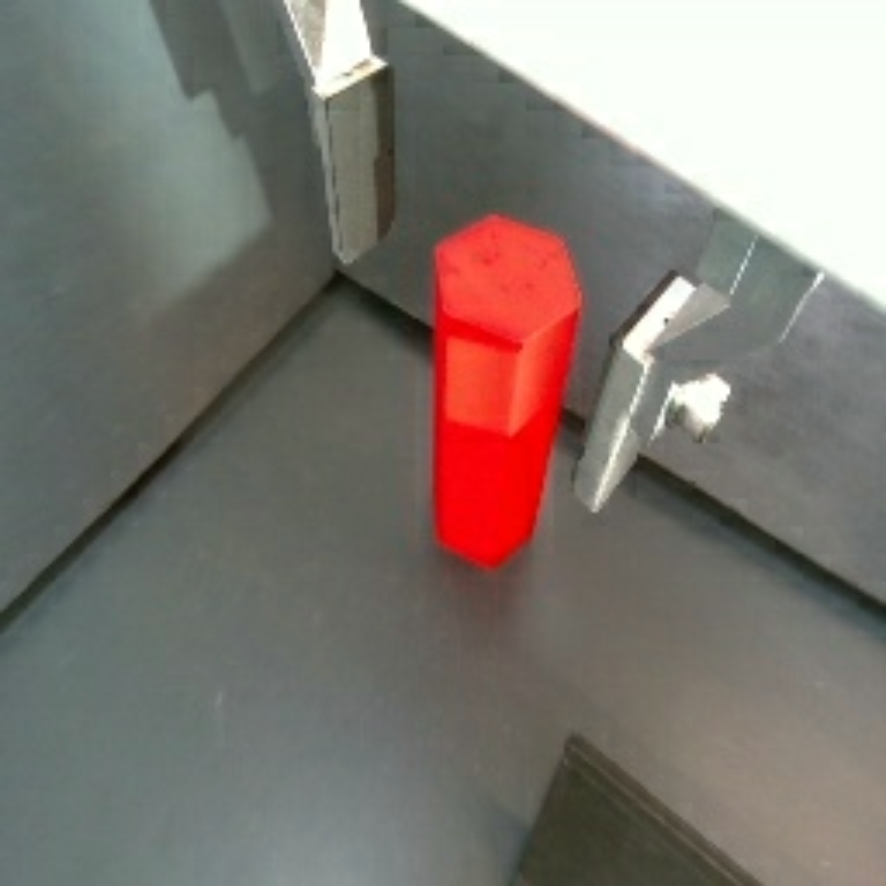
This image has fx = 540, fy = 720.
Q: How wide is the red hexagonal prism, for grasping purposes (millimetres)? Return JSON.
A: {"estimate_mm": 42}
